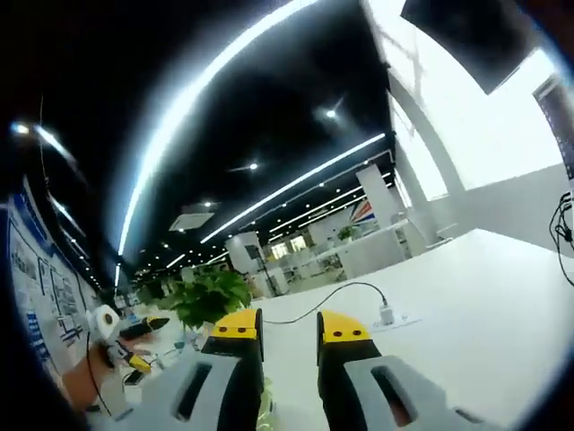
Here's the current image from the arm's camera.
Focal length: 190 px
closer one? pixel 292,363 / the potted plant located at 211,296 pixel 292,363
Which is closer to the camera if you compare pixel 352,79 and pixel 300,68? pixel 300,68
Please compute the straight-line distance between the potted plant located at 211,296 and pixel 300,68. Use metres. 2.47
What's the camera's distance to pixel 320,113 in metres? 2.69
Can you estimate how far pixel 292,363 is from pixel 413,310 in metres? 0.35
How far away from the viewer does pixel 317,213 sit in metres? 5.49
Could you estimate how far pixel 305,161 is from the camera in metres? 3.93
